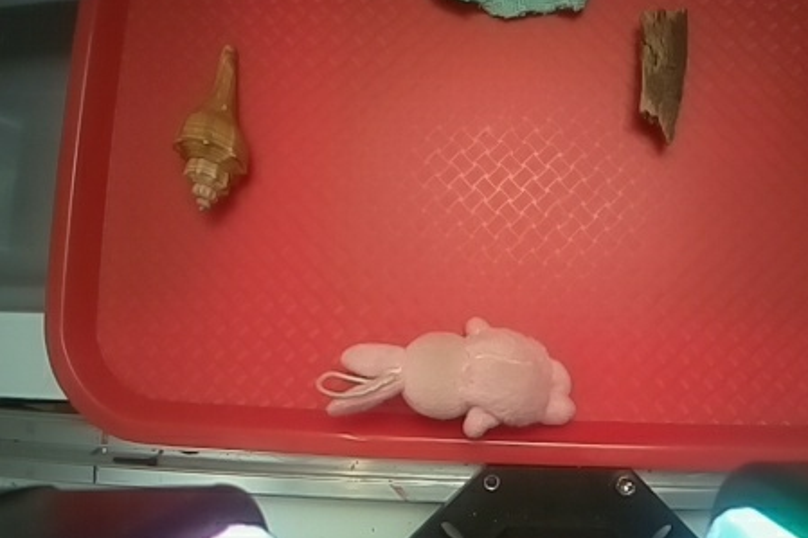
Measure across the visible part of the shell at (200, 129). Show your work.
True size: about 2.7 cm
Edges: (178, 132), (237, 126)
Size in pixels = sqrt((237 - 178)^2 + (132 - 126)^2) = 59 px
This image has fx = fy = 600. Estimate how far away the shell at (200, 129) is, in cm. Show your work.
Depth = focal length * true size / size in pixels = 600 * 2.7 / 59 = 27.5 cm
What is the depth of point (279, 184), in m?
0.297
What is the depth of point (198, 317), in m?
0.293
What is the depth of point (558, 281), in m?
0.290
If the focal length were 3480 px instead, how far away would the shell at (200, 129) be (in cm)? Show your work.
Depth = focal length * true size / size in pixels = 3480 * 2.7 / 59 = 159.3 cm
